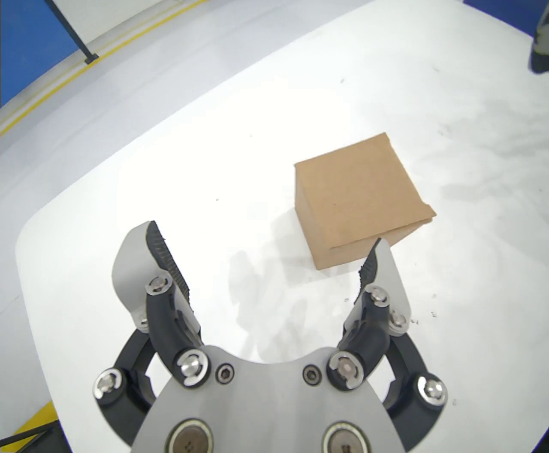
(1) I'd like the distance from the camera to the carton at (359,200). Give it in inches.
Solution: around 6.0 in
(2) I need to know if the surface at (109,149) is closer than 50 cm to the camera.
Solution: nope
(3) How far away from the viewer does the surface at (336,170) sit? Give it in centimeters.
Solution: around 16.5 cm
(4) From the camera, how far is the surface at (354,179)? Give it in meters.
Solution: around 0.159 m
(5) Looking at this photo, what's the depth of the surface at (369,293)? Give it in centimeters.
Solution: around 8.4 cm
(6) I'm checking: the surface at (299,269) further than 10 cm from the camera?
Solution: yep
